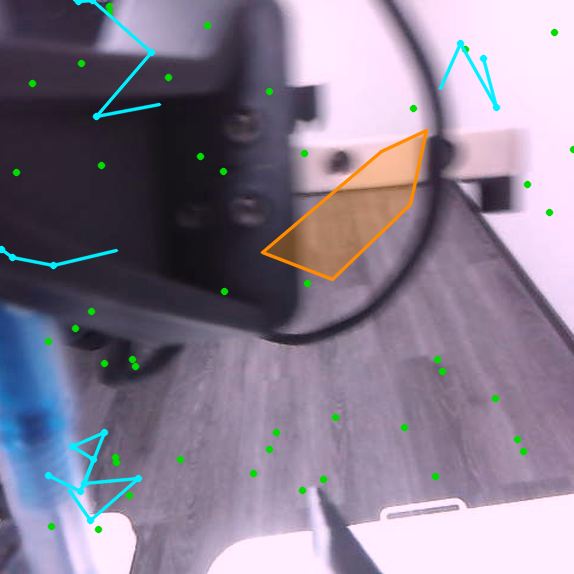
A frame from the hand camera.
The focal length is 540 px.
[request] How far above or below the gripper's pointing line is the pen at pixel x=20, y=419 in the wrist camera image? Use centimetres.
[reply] up: 3.1 cm
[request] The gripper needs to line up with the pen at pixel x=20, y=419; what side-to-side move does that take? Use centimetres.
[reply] left: 1.7 cm
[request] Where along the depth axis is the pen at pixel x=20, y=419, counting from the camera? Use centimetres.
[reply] approximately 6.9 cm
